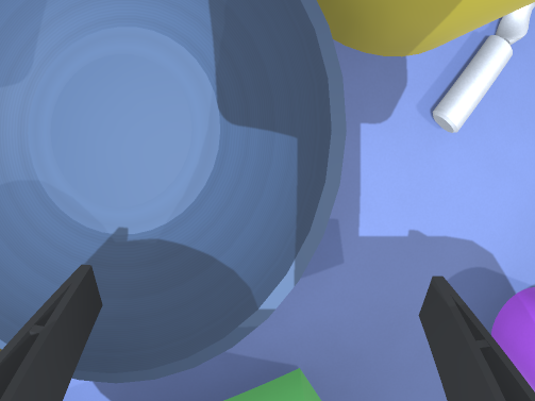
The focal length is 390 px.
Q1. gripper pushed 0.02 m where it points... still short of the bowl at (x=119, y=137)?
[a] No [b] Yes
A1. b

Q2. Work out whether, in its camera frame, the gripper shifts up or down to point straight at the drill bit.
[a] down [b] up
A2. b

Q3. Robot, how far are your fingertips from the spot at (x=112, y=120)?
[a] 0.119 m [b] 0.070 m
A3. b

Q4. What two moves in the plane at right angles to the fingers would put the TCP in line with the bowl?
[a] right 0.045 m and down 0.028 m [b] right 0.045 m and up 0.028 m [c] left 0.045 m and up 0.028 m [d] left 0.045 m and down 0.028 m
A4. c

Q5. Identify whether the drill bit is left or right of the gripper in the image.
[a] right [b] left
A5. a

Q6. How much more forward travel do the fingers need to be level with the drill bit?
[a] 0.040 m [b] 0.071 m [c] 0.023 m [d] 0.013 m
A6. a

